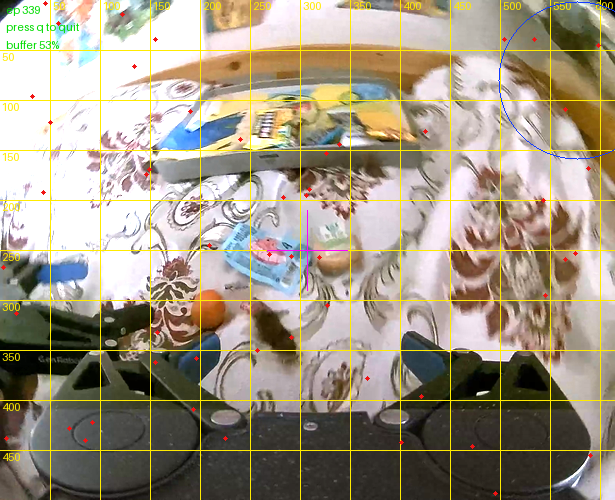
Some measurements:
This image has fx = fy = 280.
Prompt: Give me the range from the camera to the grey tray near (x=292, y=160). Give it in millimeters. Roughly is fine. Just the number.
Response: 330

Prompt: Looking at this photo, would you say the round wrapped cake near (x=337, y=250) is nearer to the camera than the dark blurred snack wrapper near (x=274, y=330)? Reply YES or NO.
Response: NO.

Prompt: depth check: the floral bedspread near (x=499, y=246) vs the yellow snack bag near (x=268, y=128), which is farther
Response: yellow snack bag

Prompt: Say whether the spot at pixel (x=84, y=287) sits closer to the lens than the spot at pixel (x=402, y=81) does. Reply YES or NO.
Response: YES.

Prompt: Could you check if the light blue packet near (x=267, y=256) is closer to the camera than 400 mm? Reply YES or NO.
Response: YES.

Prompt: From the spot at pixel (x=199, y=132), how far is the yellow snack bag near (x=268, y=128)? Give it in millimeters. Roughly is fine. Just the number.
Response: 162

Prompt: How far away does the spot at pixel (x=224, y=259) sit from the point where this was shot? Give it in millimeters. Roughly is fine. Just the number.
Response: 308

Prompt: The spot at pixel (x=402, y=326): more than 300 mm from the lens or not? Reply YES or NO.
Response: NO.

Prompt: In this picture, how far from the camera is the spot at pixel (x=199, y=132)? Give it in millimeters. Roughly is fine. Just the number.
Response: 418

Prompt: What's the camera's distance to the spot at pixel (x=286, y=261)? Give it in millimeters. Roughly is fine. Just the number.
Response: 294

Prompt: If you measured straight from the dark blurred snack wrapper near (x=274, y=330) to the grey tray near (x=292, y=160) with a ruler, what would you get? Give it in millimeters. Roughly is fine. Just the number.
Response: 205

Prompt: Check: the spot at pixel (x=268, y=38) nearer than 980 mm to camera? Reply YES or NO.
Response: YES.

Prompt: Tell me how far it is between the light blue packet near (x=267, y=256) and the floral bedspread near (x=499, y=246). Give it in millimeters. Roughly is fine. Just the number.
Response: 230

